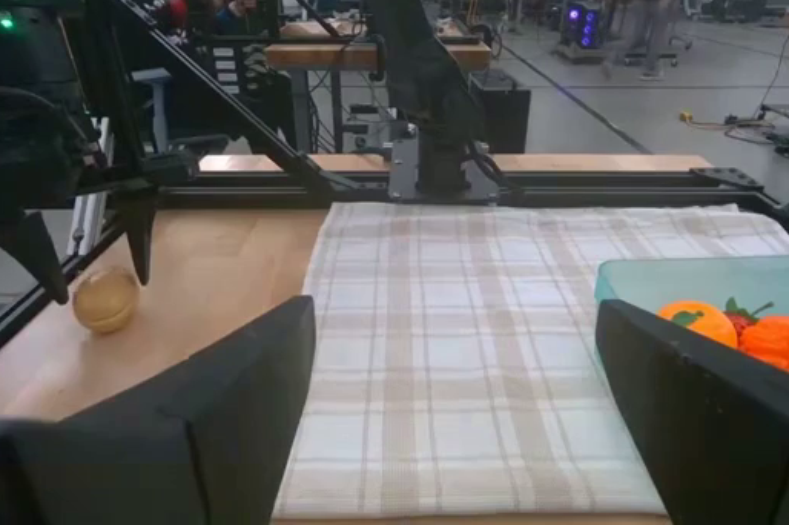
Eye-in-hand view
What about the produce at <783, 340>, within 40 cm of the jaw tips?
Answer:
yes
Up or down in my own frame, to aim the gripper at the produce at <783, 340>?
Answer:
down
